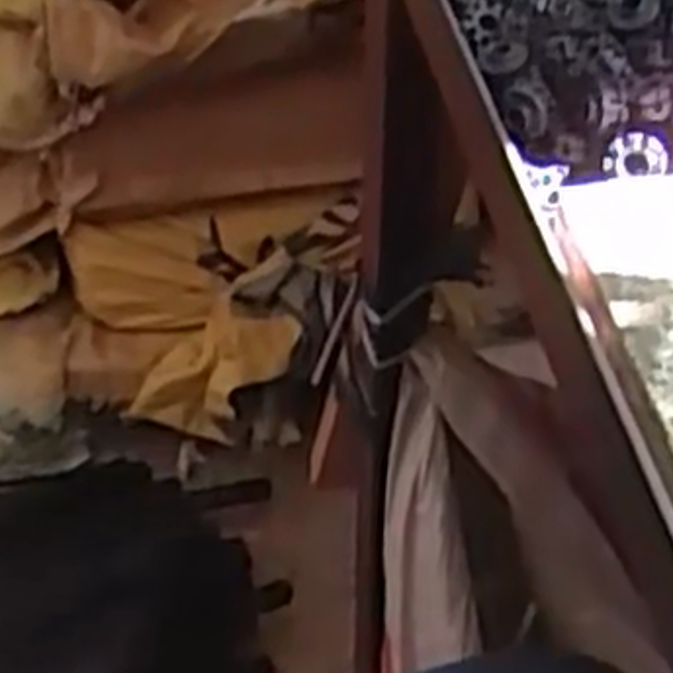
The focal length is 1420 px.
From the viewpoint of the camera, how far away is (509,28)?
0.510m

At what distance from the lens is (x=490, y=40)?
1.675 ft

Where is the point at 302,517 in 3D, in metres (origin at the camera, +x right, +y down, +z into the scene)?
(-0.029, 0.165, 1.342)

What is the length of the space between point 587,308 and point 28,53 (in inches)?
30.21

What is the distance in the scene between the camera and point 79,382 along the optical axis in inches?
54.56

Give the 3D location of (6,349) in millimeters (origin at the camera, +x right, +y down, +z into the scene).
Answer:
(-306, 9, 1391)

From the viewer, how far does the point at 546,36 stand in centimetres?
49.8

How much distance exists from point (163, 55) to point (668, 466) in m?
0.779

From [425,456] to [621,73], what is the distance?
1.349ft

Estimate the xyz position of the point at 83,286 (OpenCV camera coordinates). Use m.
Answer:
(-0.230, -0.048, 1.343)

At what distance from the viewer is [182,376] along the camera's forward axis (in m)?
1.339

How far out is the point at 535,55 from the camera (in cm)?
49.4

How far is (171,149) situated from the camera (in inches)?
49.65

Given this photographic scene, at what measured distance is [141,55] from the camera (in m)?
1.048

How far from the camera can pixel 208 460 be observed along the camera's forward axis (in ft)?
4.602
